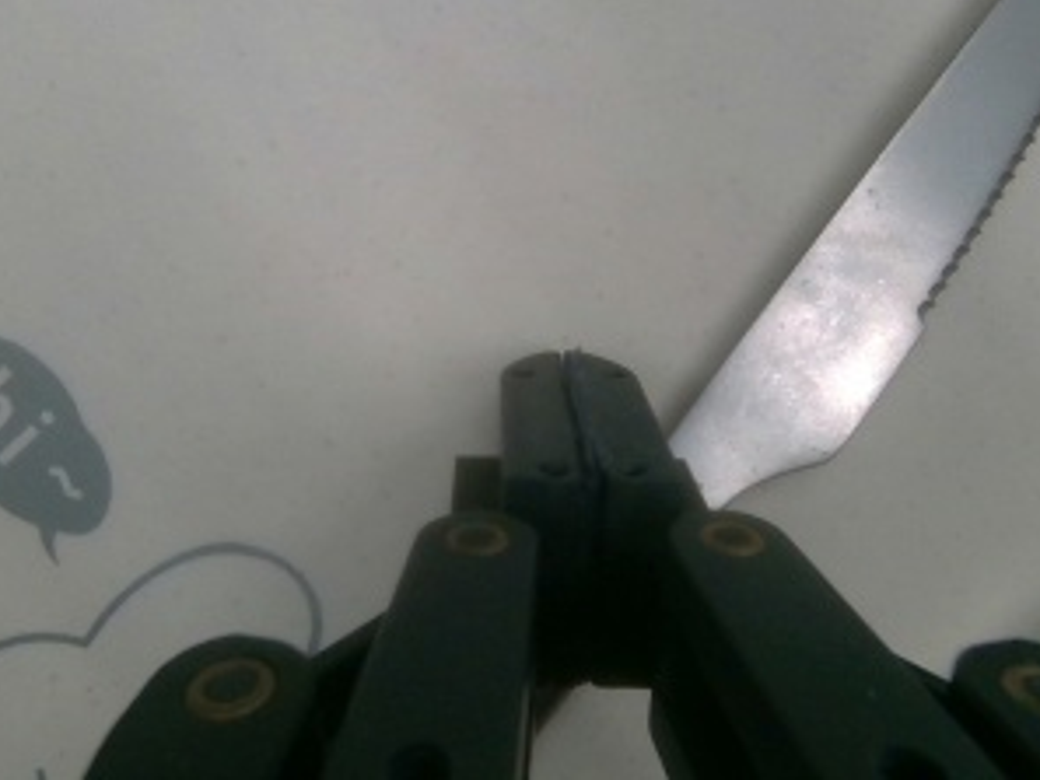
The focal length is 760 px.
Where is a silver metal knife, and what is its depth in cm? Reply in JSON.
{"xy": [796, 386], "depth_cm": 11.3}
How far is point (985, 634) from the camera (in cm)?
11.3
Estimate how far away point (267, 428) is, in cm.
11.1
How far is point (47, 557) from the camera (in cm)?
11.0
